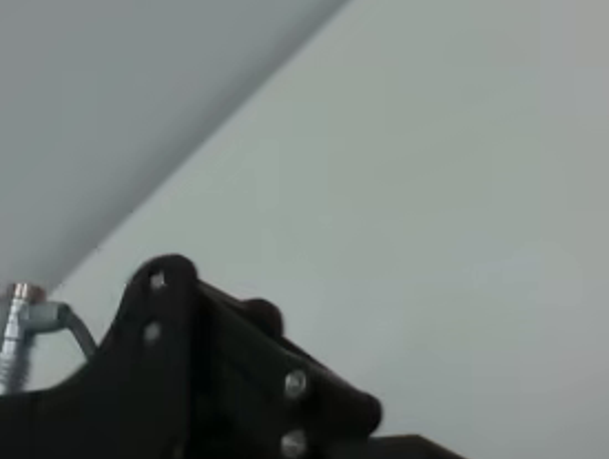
Q: Please determine how far apart the point at (x=581, y=78) and the point at (x=235, y=242) are. In inches, please. Roughly is fine. Answer in a sentence.
A: The distance from the point at (x=581, y=78) to the point at (x=235, y=242) is 7 in.
Q: I want to know how far the point at (x=581, y=78) is from the camera. In inches, please. Roughly is fine. Answer in a sentence.
A: The picture puts the point at (x=581, y=78) at a depth of 23 in.
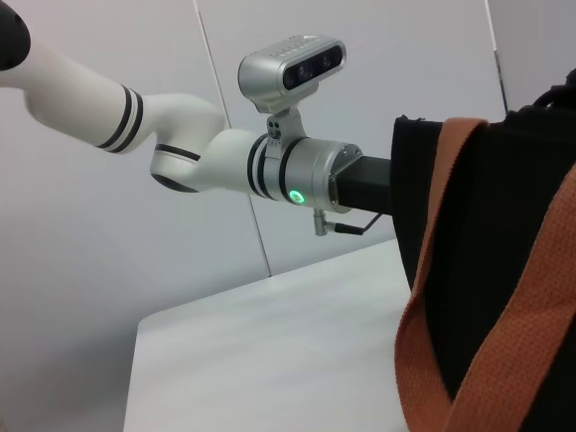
Q: Please determine how far apart the point at (x=361, y=342) and the point at (x=11, y=203) are. In inches, please. Roughly is fine. Answer in a sentence.
A: The distance from the point at (x=361, y=342) to the point at (x=11, y=203) is 19 in.
Q: I want to know how far the point at (x=361, y=342) is from the camera. In inches, please. Roughly is fine. Answer in a sentence.
A: The picture puts the point at (x=361, y=342) at a depth of 23 in.
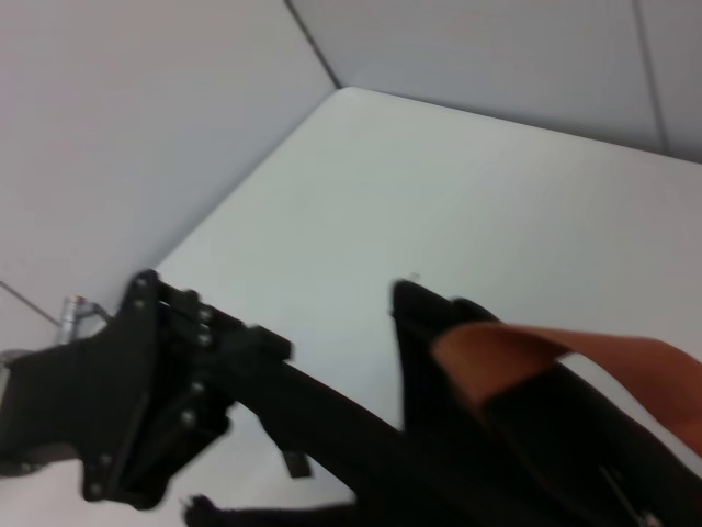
Q: Please determine how far apart the point at (x=420, y=42) and the point at (x=351, y=365) are. In inches, please. Roughly is fine. Answer in a sentence.
A: The distance from the point at (x=420, y=42) to the point at (x=351, y=365) is 12 in.
Q: I want to know how far the point at (x=314, y=203) is from the camera. In inches, please. Roughly is fine. Answer in a sentence.
A: The picture puts the point at (x=314, y=203) at a depth of 26 in.
